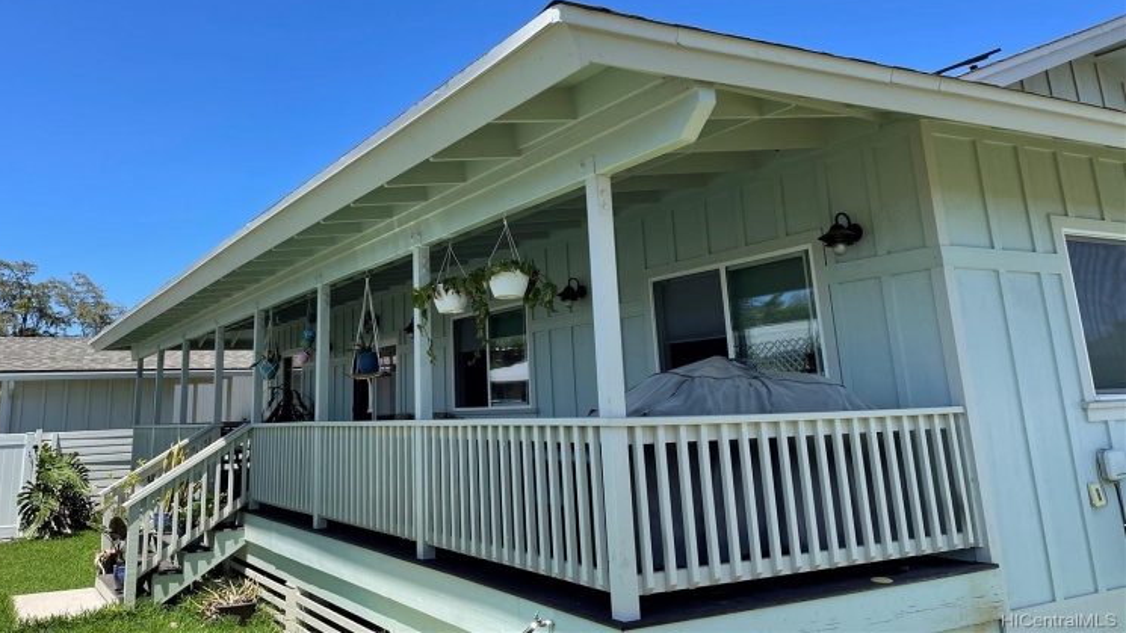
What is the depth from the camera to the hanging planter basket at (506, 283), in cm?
498.4
